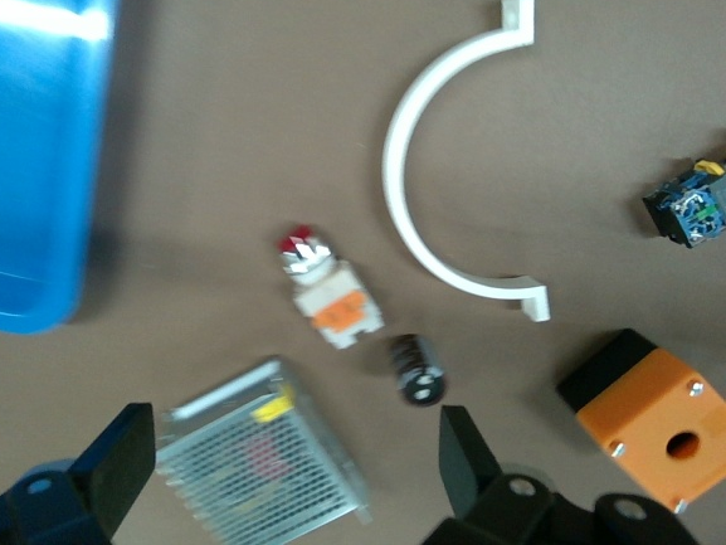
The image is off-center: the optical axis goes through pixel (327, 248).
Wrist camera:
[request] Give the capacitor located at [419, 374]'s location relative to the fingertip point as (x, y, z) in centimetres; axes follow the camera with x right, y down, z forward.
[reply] (6.6, 1.4, 13.1)
